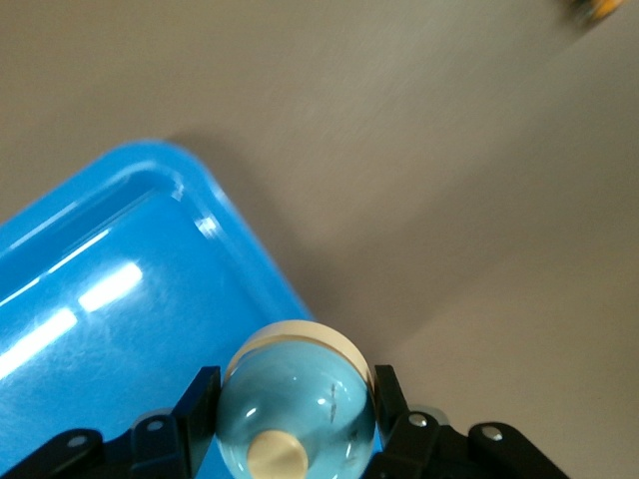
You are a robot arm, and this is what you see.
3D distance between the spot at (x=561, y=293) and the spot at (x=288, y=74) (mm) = 222
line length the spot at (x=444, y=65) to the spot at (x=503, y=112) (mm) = 46
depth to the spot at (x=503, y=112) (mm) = 234
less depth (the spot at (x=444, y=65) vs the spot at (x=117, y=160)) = spot at (x=117, y=160)
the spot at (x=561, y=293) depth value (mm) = 251
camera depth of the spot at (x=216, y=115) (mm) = 225
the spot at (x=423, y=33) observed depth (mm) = 226
